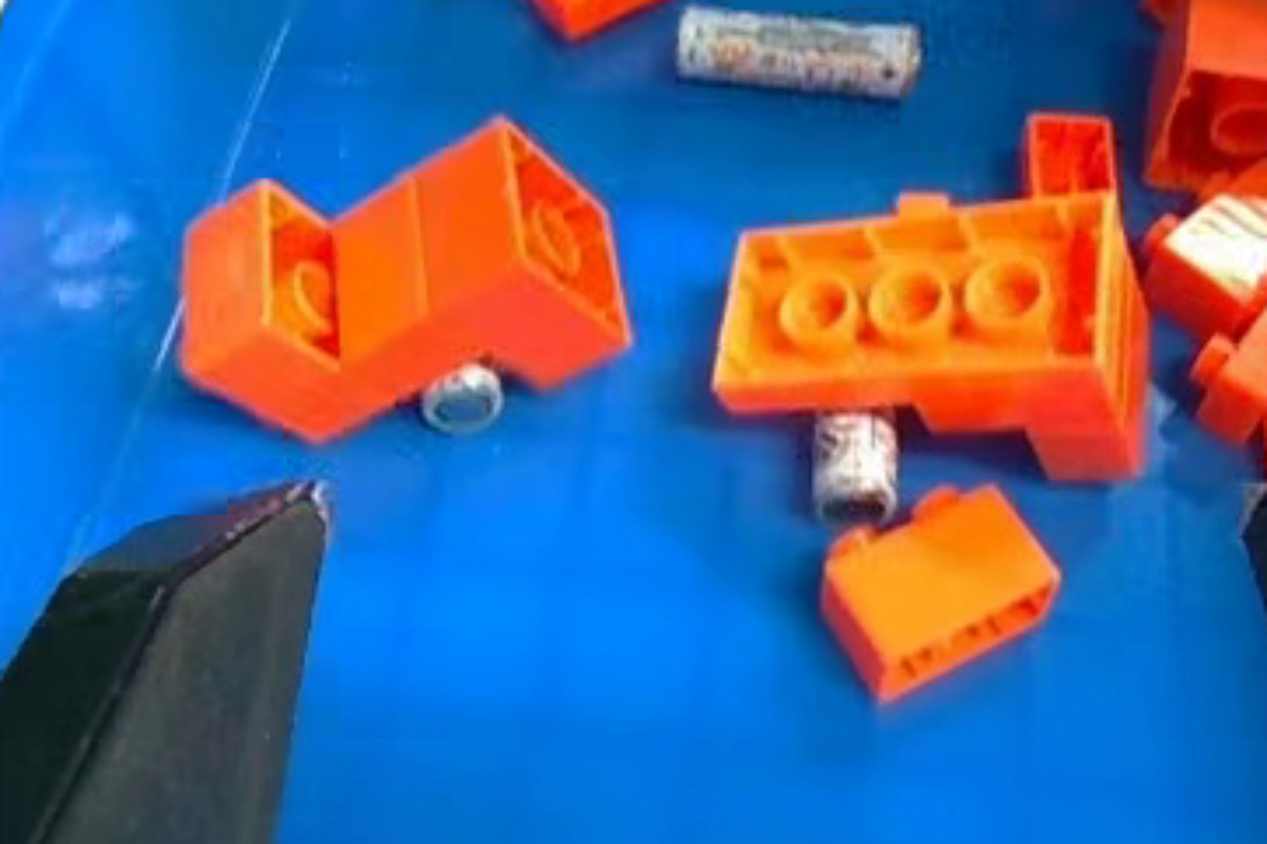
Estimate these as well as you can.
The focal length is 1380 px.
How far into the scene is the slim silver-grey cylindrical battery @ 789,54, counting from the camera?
25.8 centimeters
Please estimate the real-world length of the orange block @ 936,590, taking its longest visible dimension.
3.2 centimeters
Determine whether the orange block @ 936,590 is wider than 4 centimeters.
No
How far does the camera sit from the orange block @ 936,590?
19.8 centimeters
